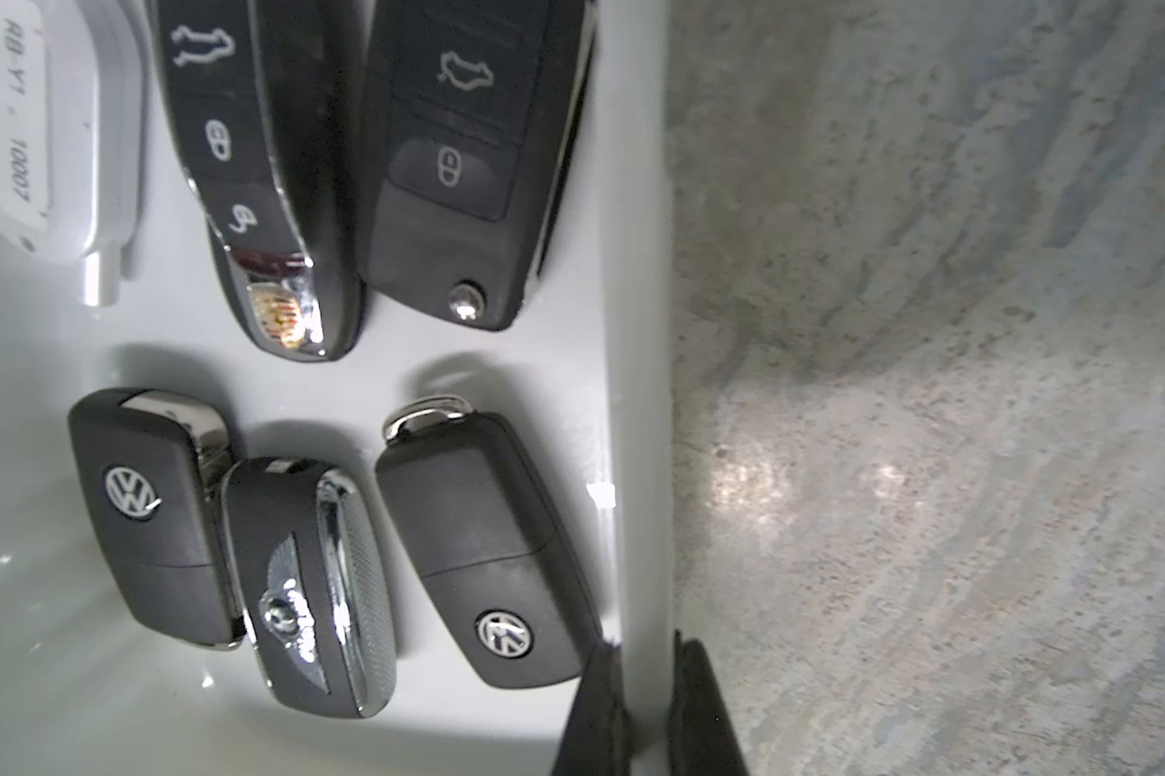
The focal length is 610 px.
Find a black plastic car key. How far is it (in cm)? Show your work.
Location: (293, 515)
Opposite edges: (280, 458), (339, 716)
Span in pixels = √((339 - 280)² + (716 - 458)²) = 265 px
True span ≈ 6.0 cm
Depth = focal length × true span / span in pixels = 610 × 6.0 / 265 = 13.8 cm
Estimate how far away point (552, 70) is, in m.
0.095
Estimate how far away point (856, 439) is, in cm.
13.0
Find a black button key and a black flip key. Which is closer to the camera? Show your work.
Black button key: at (443, 165), depth ≈ 10.0 cm
Black flip key: at (149, 439), depth ≈ 13.3 cm
Comparison: 10.0 < 13.3
Closer to the camera: black button key
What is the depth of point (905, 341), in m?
0.122
